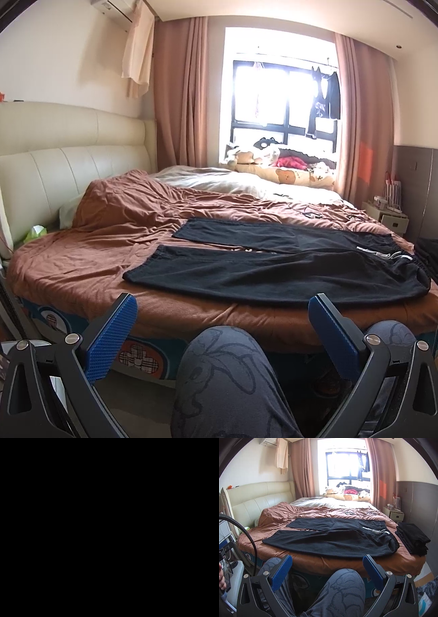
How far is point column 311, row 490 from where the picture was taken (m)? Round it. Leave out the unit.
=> 1.8
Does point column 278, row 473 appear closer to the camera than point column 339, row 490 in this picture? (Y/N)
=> Y.
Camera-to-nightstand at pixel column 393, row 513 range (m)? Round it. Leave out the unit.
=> 1.3
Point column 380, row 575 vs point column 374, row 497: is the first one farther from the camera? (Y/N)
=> N.
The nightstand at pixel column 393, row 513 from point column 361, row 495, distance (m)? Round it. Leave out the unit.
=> 0.8
